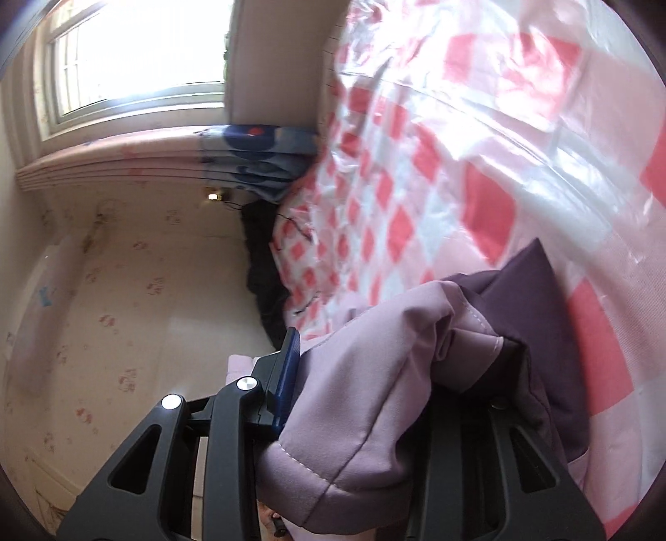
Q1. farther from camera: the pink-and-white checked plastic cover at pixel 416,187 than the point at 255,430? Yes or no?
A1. Yes

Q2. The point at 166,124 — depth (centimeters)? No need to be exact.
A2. Approx. 94 centimeters

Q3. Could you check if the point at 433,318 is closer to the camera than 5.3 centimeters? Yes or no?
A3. No

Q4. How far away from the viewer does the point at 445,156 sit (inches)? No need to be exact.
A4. Approx. 9 inches

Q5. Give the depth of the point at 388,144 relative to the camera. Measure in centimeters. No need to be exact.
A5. Approx. 37 centimeters

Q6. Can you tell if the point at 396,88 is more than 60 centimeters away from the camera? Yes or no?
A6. No

